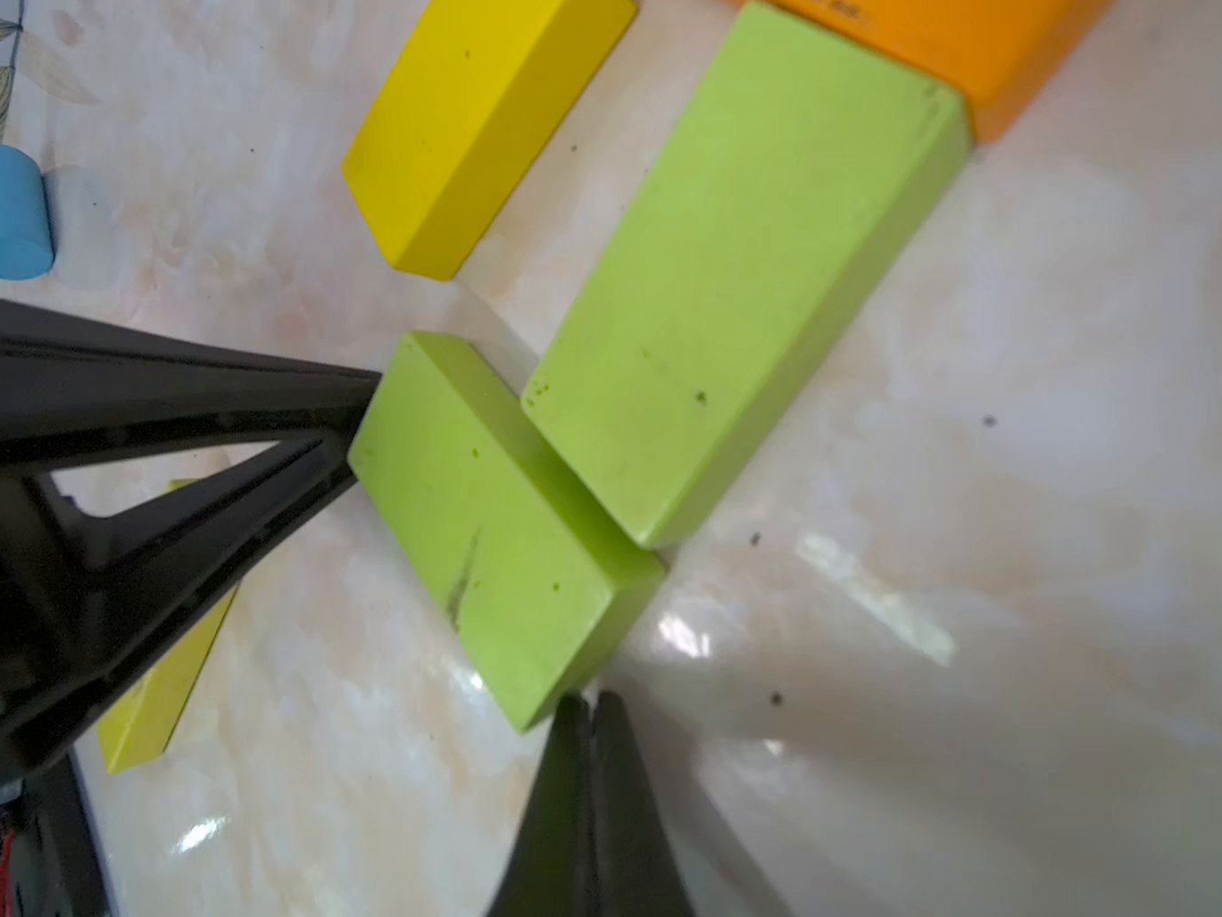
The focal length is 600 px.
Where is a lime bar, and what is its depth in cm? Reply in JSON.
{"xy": [818, 146], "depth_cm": 7.0}
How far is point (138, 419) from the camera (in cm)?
8.7
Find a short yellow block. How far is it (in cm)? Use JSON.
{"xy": [527, 17], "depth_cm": 9.7}
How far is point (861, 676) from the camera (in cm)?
7.8
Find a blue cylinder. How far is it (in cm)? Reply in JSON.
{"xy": [9, 247], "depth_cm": 27.5}
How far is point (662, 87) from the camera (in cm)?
9.9
